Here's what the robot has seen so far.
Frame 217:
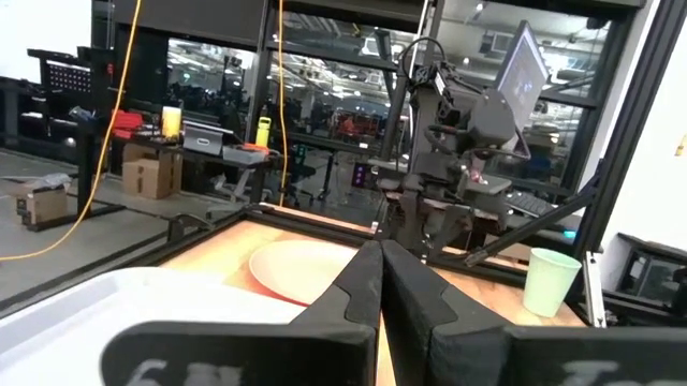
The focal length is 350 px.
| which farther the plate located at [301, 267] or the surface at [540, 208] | surface at [540, 208] |
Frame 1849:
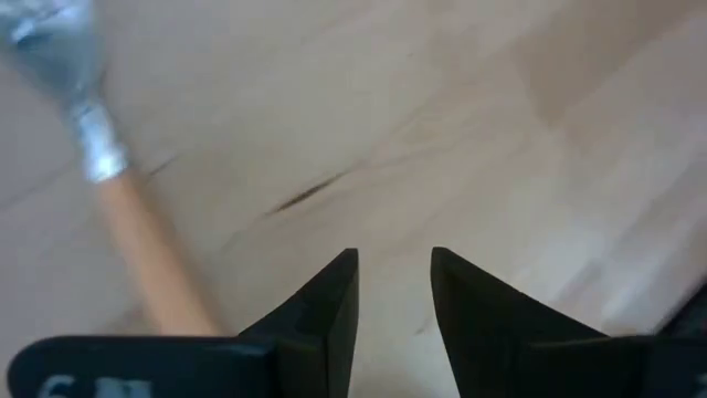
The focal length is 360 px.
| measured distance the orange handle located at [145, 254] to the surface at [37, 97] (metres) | 0.06 |
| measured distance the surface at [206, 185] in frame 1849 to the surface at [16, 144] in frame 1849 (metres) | 0.06 |
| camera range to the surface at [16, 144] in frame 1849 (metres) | 0.11 |
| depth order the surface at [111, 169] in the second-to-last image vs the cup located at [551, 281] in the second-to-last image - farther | surface at [111, 169] in the second-to-last image |
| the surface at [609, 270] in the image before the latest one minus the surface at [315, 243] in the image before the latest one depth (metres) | 2.17 |
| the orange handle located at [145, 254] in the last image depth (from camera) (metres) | 0.14 |
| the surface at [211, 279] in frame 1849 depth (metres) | 0.15 |
